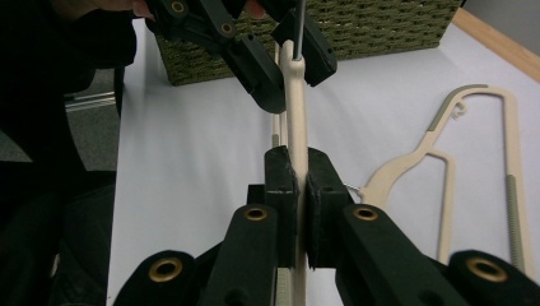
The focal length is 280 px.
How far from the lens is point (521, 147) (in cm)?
27.7

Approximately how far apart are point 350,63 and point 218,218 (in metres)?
0.268

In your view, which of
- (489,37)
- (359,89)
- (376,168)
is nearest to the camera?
(376,168)

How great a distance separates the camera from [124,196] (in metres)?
0.239

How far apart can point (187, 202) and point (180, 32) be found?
15.0 cm

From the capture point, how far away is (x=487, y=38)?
17.01 inches

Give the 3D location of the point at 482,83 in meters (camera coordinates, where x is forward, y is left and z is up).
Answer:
(0.342, -0.265, 0.086)

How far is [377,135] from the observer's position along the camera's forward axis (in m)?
0.286

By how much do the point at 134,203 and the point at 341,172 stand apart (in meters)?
0.185

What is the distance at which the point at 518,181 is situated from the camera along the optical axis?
0.249 m

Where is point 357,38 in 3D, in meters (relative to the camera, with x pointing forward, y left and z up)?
(0.348, -0.111, 0.144)

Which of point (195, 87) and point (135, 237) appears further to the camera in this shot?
point (195, 87)

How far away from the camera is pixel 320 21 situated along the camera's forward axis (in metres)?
0.322

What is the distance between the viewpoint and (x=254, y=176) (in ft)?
0.832

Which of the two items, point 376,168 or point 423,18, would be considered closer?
point 376,168

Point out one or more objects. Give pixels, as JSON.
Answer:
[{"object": "hanger", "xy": [293, 109]}]

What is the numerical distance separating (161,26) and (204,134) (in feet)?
0.535

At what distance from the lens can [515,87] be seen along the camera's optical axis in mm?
338
